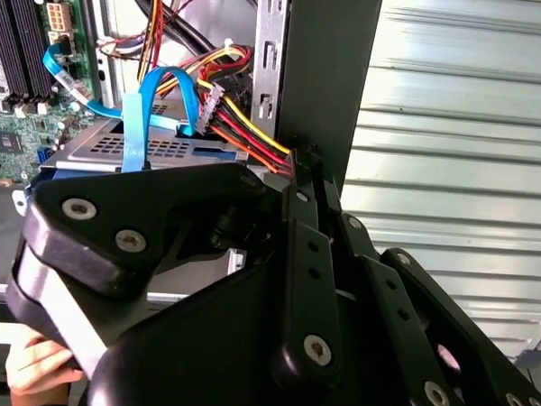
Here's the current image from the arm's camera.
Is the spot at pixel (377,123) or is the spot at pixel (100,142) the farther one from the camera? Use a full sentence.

Given the spot at pixel (377,123) and the spot at pixel (100,142), the farther one from the lens is the spot at pixel (377,123).

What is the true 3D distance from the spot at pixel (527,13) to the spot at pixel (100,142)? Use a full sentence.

A string stretched from the spot at pixel (527,13) to the spot at pixel (100,142) would measure 35.2 cm.

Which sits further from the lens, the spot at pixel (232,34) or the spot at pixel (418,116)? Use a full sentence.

Measured from the camera, the farther of the spot at pixel (418,116) and the spot at pixel (232,34) is the spot at pixel (418,116).

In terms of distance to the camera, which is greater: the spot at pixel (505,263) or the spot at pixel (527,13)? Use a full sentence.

Comparing how far the spot at pixel (505,263) and the spot at pixel (527,13) are from the camera, the farther is the spot at pixel (505,263).

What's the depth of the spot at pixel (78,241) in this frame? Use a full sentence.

The distance between the lens and the spot at pixel (78,241) is 6.8 cm.

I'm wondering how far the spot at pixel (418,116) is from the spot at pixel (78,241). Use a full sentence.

The 3D distance between the spot at pixel (78,241) and the spot at pixel (418,116) comes to 33.9 cm.

